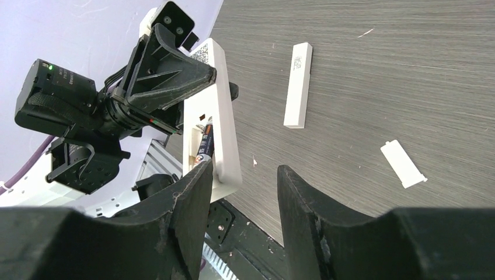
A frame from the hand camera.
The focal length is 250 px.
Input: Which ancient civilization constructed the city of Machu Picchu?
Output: Machu Picchu was constructed by the Inca civilization in the fifteenth century.
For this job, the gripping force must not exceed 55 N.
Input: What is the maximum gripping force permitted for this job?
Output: The maximum permitted gripping force is 55 N.
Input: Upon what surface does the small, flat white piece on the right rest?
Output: On the dark wood-grain surface
Input: camera to the blackish battery at 206,142 distance pls
I need it in inches. Roughly is fine.
Output: 7 inches.
Input: What's the grasp width for the small white cover at 402,165? I need it in inches. Roughly is fine.
Output: 1 inch.
Input: Is it the small white cover at 402,165 or the long white bar at 297,84 that's closer to the camera?
Output: The small white cover.
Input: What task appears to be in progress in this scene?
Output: A robot appears to be handling the battery of an opened white handheld device.
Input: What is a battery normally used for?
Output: Supplying electrical power
